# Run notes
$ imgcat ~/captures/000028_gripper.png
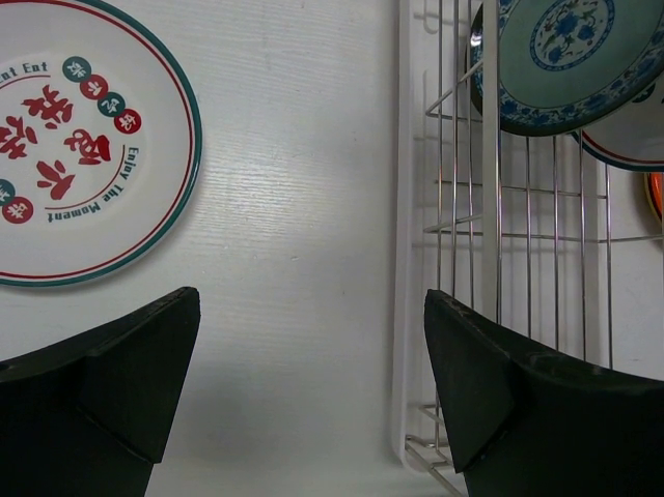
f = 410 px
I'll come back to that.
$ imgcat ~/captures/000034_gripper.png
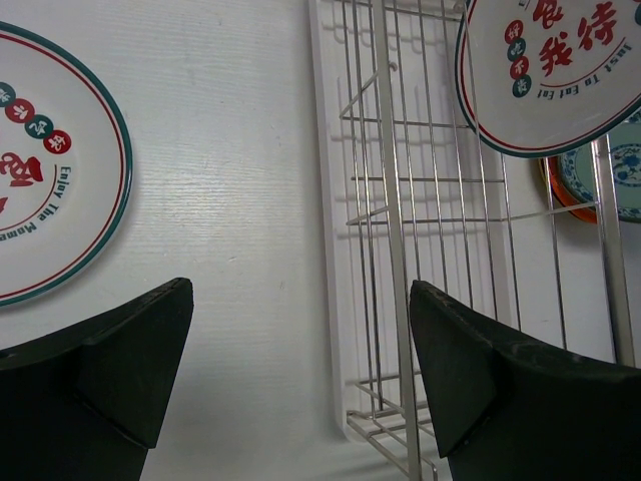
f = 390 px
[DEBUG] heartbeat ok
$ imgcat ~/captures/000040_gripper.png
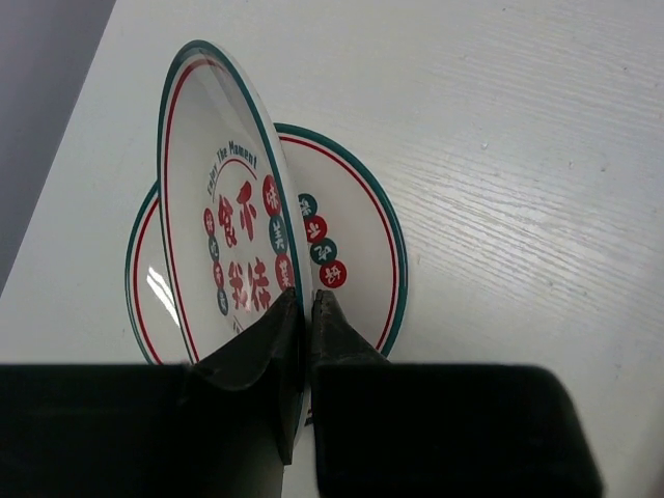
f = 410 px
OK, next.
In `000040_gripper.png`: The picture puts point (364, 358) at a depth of 83 mm.
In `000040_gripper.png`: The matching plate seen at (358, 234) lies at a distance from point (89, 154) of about 247 mm.
